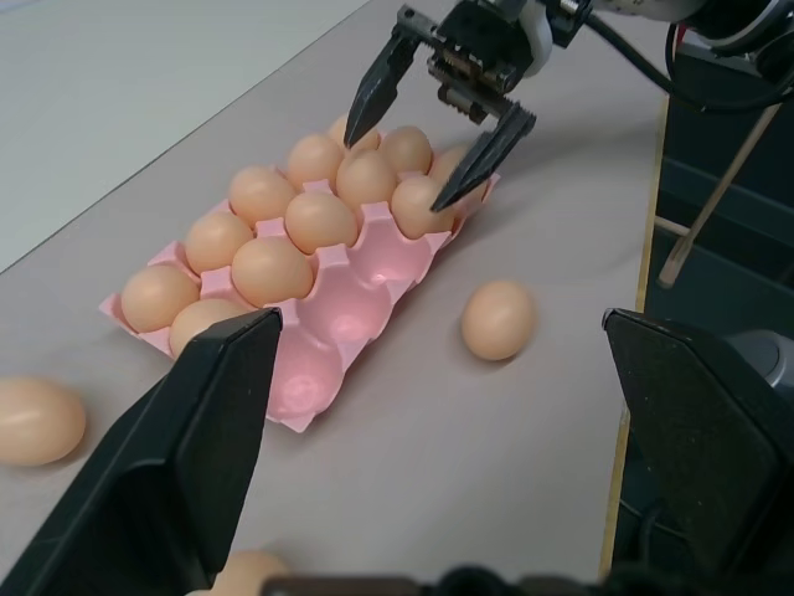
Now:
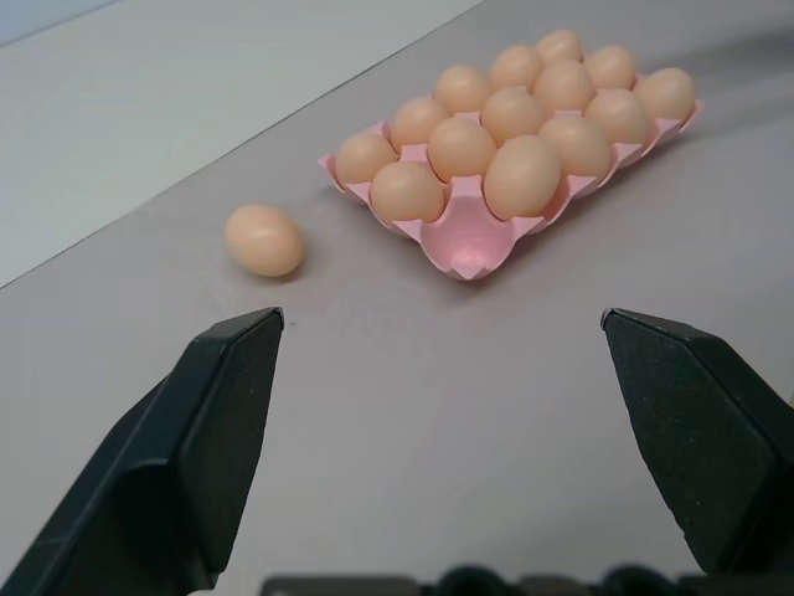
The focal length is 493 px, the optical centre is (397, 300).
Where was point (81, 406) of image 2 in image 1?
out of view
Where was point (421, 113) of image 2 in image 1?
[217, 232]
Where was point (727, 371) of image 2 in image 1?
on the gripper
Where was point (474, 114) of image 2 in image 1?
[277, 223]
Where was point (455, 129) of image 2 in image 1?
[258, 250]
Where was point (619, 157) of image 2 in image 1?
[432, 249]
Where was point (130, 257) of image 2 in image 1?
out of view
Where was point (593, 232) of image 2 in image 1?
[422, 329]
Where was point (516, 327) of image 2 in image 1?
[365, 464]
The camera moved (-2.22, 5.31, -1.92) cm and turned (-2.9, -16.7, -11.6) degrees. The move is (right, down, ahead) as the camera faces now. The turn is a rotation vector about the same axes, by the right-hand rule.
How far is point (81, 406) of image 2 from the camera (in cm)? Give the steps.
Same point in image 1: out of view, so can't triangulate
Estimated depth ≈ 23.1 cm
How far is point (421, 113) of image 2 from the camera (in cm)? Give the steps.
Same point in image 1: (217, 232)
Lens distortion: small
With the camera's turn undone = (217, 232) rotated by (2.9, 16.7, 11.6) degrees = (385, 192)
Disparity in y = 192 − 113 = 79 px
Pixels from centre = 192 − 300 = -108 px
Depth = (focal length × move down − pixels from centre × move ahead) / disparity = (493 × 5.31 − (-108) × (-1.92)) / 79 = (2617.83 − 207.36) / 79 = 2410.47 / 79 = 30.5 cm
